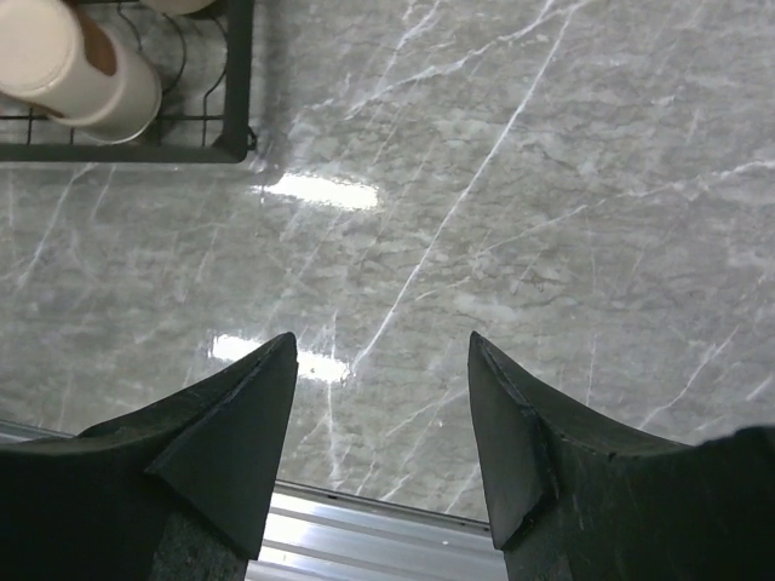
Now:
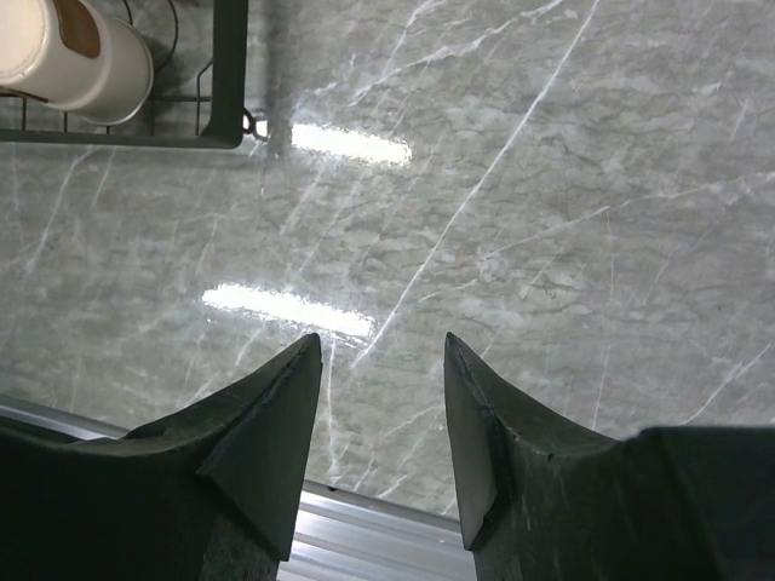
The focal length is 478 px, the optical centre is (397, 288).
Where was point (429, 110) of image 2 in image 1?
[419, 122]
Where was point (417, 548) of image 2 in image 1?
[421, 552]
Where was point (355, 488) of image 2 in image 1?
[357, 492]
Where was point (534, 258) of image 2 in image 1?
[522, 255]
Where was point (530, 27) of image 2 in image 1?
[508, 49]
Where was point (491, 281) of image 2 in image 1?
[483, 278]
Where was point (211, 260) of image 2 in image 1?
[210, 268]
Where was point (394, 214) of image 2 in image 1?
[389, 218]
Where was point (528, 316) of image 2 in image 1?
[519, 310]
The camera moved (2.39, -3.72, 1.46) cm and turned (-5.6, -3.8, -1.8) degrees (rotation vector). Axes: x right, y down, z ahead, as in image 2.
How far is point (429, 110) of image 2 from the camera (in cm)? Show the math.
Same point in image 1: (419, 122)
Lens distortion: small
With the camera's turn undone = (419, 122) rotated by (5.6, 3.8, 1.8) degrees = (459, 68)
Disparity in y = 68 − 110 = -42 px
Pixels from centre = 68 − 288 = -220 px
Depth = (focal length × move down − pixels from centre × move ahead) / disparity = (478 × (-3.72) − (-220) × 1.46) / (-42) = (-1778.16 − (-321.2)) / (-42) = -1456.96 / (-42) = 34.7 cm
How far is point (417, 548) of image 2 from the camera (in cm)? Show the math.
Same point in image 1: (421, 552)
Lens distortion: small
With the camera's turn undone = (421, 552) rotated by (5.6, 3.8, 1.8) degrees = (444, 496)
Disparity in y = 496 − 548 = -52 px
Pixels from centre = 496 − 288 = 208 px
Depth = (focal length × move down − pixels from centre × move ahead) / disparity = (478 × (-3.72) − 208 × 1.46) / (-52) = (-1778.16 − 303.68) / (-52) = -2081.84 / (-52) = 40.0 cm
